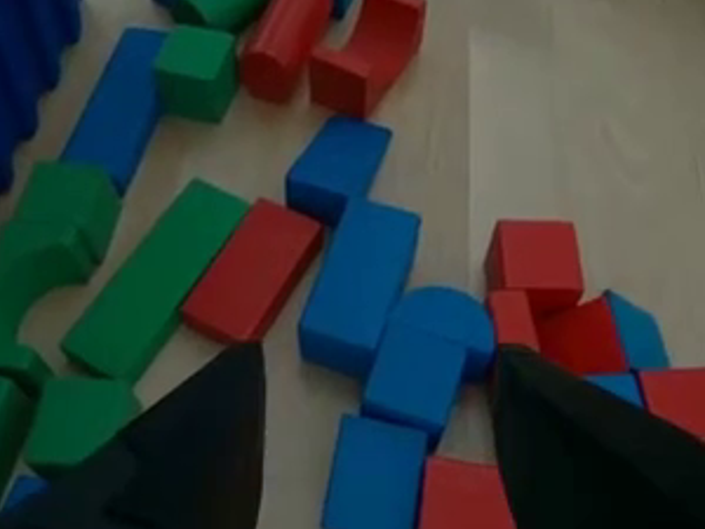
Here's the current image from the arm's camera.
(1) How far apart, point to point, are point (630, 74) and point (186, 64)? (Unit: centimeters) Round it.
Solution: 21cm
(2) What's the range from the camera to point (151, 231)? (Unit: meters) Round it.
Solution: Somewhere near 0.31m.
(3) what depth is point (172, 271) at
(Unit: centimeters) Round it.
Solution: It's about 30cm away.
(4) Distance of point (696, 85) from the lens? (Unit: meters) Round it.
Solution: Roughly 0.37m.
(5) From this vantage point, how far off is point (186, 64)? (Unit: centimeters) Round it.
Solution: 33cm.
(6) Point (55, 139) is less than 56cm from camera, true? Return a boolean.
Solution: True
